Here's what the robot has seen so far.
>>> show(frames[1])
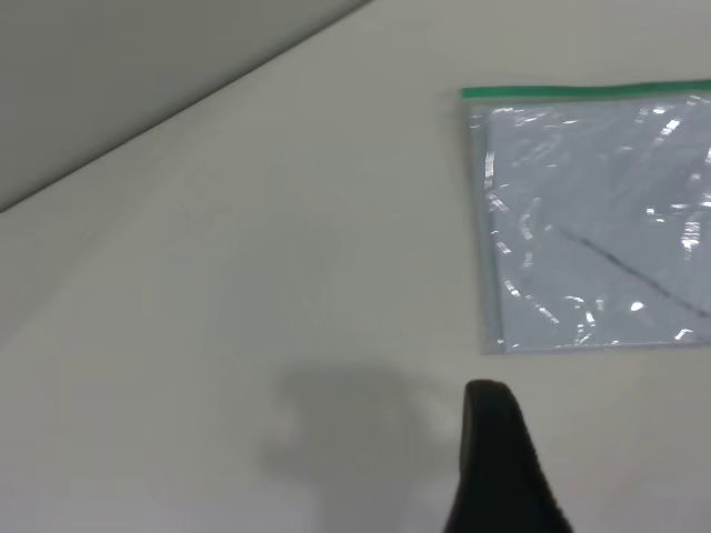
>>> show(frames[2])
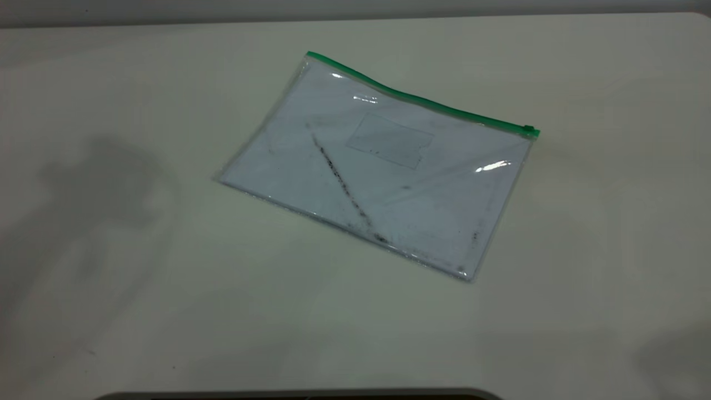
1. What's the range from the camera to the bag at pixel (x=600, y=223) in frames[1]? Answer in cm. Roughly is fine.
60 cm
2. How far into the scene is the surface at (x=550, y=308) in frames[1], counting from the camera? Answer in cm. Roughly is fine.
59 cm
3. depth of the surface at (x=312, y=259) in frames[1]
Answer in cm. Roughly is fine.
61 cm
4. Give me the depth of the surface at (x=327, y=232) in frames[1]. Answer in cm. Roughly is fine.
61 cm
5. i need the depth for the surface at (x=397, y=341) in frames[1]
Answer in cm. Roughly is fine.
59 cm
